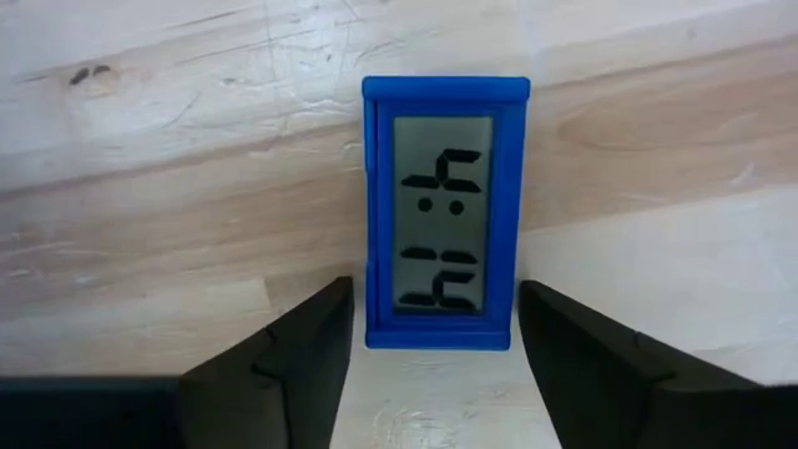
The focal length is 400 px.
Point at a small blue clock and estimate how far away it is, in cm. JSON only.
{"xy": [444, 122], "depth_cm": 8.5}
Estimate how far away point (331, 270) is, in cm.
10.8
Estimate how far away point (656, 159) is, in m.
0.101
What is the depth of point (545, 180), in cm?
10.3
